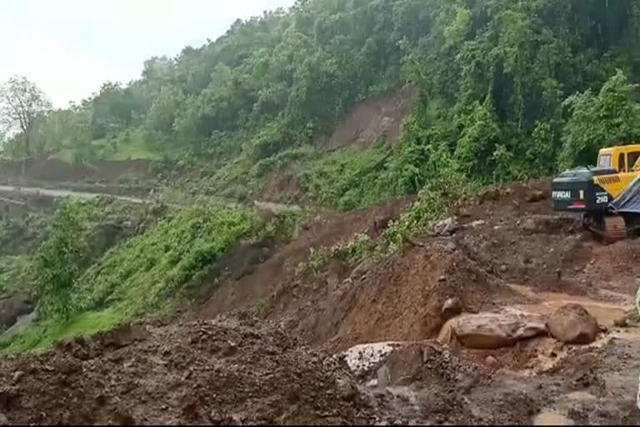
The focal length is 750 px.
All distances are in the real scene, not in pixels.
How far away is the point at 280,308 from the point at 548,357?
902 centimetres

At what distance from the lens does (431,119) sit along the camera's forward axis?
28891 mm

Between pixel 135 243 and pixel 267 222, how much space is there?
9705 mm

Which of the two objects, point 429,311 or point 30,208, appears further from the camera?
point 30,208

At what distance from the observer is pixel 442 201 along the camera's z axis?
758 inches

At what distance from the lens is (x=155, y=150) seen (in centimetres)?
4819

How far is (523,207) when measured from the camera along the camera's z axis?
1870 centimetres

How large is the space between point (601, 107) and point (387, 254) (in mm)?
9263

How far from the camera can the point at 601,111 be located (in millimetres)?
21094

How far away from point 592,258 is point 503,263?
5.97 feet

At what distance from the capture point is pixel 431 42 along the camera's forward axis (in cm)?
3300

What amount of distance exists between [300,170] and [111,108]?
1180 inches

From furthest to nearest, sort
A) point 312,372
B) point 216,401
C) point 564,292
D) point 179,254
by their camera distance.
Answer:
point 179,254 > point 564,292 > point 312,372 > point 216,401

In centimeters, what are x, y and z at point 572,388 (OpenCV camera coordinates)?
(292, 202, 875)

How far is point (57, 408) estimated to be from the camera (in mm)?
5898

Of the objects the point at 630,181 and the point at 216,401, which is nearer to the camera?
the point at 216,401

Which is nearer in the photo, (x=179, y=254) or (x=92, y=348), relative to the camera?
(x=92, y=348)

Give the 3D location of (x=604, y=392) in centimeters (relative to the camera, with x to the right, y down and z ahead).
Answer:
(325, 204, 862)

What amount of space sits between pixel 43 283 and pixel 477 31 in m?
18.7

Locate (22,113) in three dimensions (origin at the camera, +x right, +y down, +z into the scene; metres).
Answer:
(-20.26, -6.79, 51.47)

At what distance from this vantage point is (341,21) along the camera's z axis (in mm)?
38594

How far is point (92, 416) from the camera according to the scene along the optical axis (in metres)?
5.36

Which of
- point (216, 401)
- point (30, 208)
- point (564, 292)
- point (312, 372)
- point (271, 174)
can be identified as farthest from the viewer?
point (30, 208)
